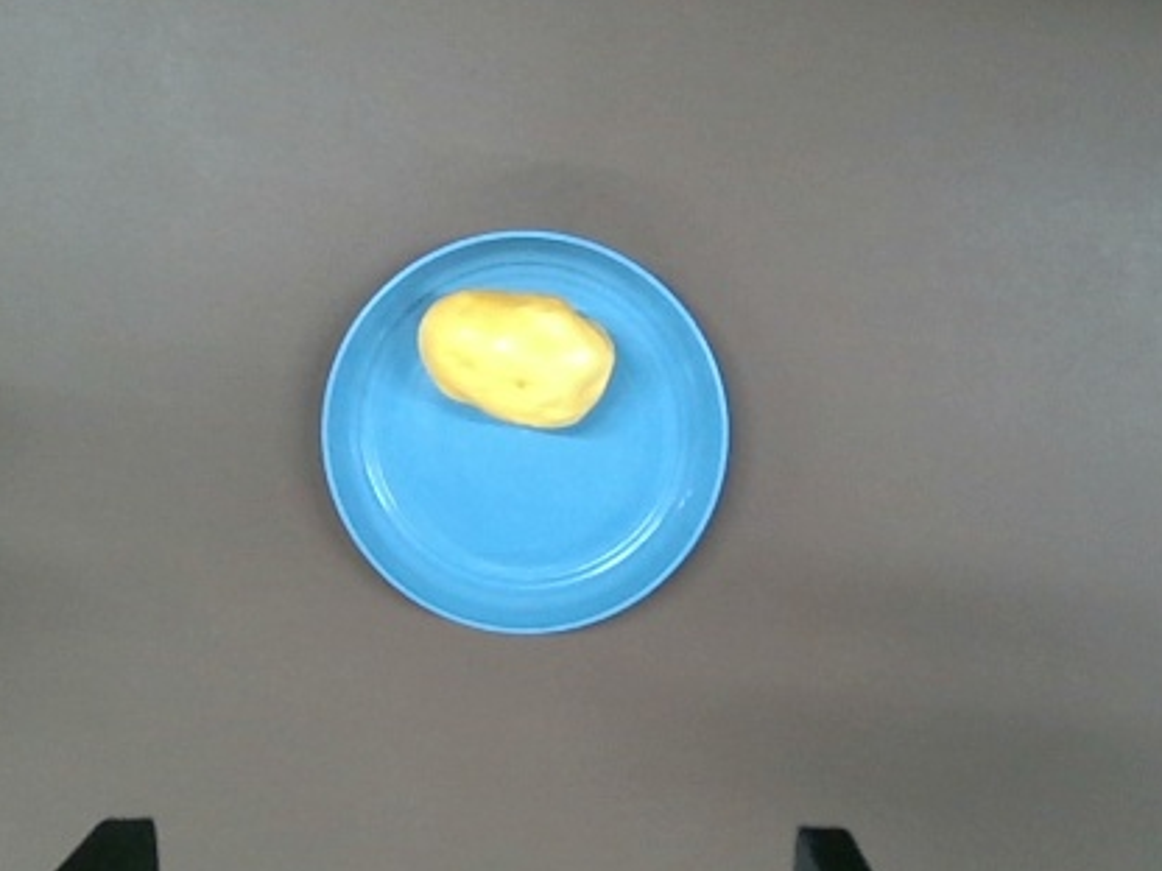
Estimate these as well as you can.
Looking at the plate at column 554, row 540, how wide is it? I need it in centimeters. roughly 20.1 centimeters
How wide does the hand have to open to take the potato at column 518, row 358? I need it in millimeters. roughly 61 millimeters
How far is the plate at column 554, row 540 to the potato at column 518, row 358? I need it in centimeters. roughly 10.5 centimeters
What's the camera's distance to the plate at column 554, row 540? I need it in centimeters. roughly 54.6 centimeters
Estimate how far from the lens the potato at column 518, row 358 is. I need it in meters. roughly 0.489 meters
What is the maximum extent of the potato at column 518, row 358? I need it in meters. roughly 0.088 meters
